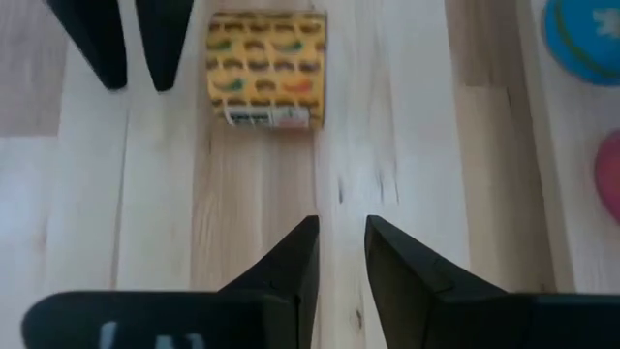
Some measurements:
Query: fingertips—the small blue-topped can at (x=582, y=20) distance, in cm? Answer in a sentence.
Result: The distance separating the small blue-topped can at (x=582, y=20) from the fingertips is 15.9 cm.
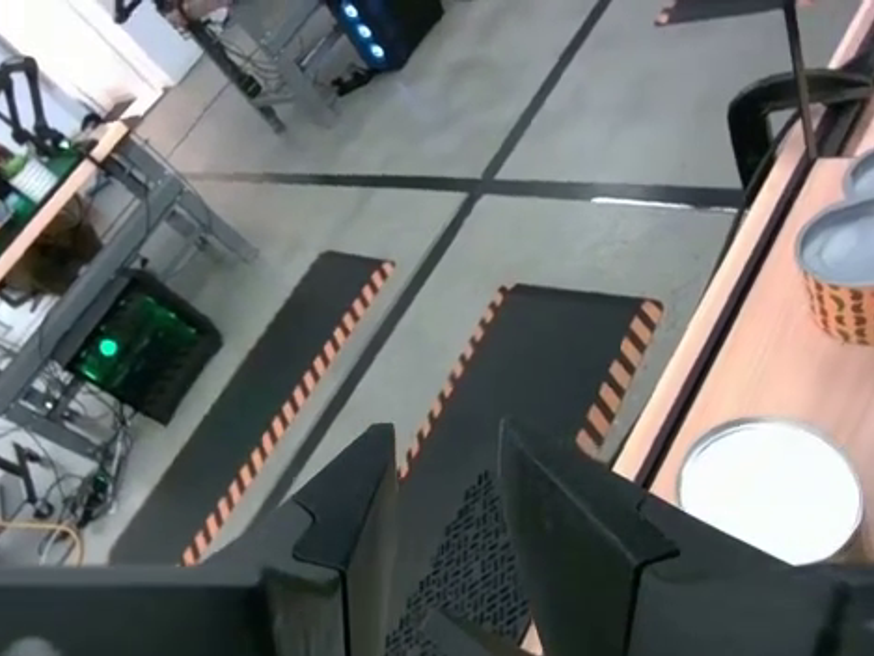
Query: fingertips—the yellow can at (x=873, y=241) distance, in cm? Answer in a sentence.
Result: The distance separating the yellow can at (x=873, y=241) from the fingertips is 34.4 cm.
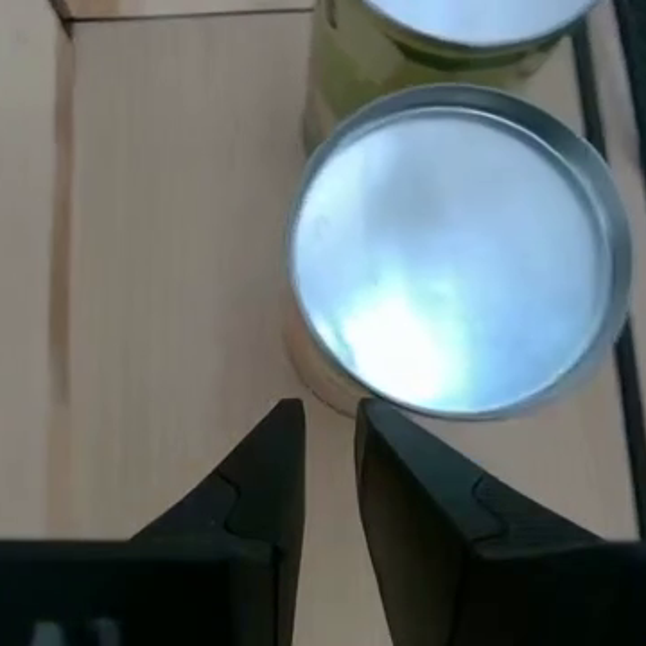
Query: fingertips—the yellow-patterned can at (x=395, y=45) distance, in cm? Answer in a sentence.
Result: The distance separating the yellow-patterned can at (x=395, y=45) from the fingertips is 8.6 cm.
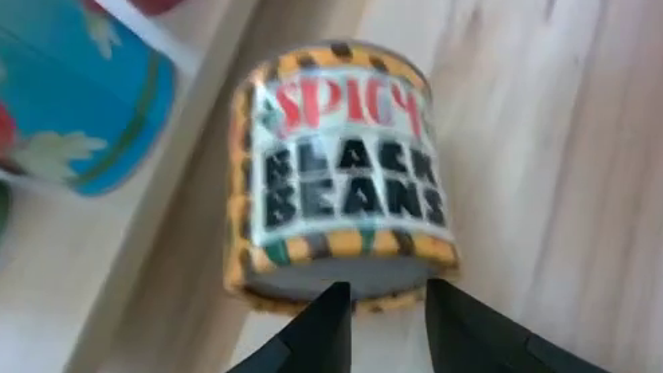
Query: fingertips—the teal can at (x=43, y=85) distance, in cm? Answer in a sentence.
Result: The distance separating the teal can at (x=43, y=85) from the fingertips is 11.9 cm.
